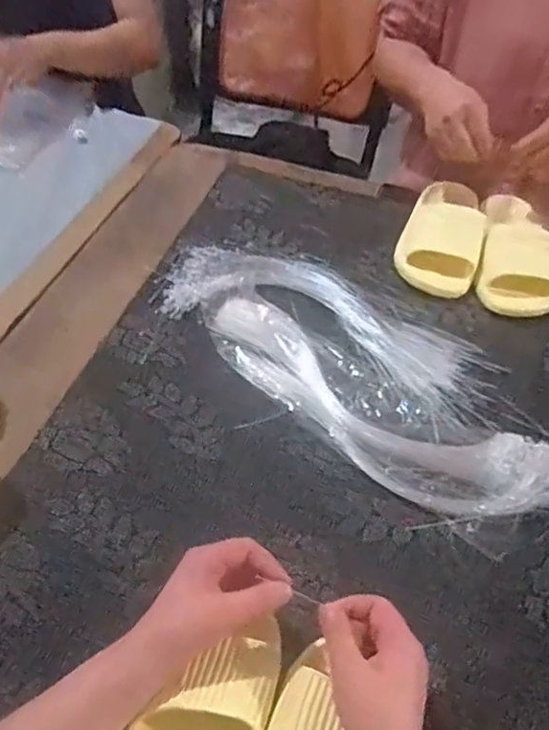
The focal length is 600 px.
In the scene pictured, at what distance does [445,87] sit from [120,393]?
64.8cm

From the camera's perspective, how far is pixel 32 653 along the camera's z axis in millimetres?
456

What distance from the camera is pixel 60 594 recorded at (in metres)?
0.492

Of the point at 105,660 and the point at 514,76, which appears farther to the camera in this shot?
the point at 514,76

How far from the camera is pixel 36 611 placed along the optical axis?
480mm

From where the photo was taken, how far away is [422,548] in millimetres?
571

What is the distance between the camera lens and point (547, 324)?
0.826 metres

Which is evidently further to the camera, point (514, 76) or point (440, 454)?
point (514, 76)

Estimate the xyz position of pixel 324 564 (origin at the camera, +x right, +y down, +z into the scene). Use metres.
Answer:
(0.047, 0.191, 0.550)

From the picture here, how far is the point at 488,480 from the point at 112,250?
565mm

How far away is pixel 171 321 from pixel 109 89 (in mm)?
647

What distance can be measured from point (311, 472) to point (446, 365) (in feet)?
0.795

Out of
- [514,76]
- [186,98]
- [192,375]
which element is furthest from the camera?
[186,98]

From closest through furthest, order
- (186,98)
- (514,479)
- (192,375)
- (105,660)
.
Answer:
(105,660), (514,479), (192,375), (186,98)

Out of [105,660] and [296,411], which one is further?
[296,411]

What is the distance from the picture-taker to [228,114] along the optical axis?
242.9cm

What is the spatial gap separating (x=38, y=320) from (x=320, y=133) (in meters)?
0.962

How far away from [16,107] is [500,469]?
92.3 cm

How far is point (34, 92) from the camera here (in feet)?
3.368

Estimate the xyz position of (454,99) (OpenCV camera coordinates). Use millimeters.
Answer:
(243, -358, 925)

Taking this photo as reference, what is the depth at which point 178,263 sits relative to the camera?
82.0 cm

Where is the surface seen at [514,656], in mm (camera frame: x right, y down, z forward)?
(208, 256, 512)

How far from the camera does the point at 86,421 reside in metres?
0.626
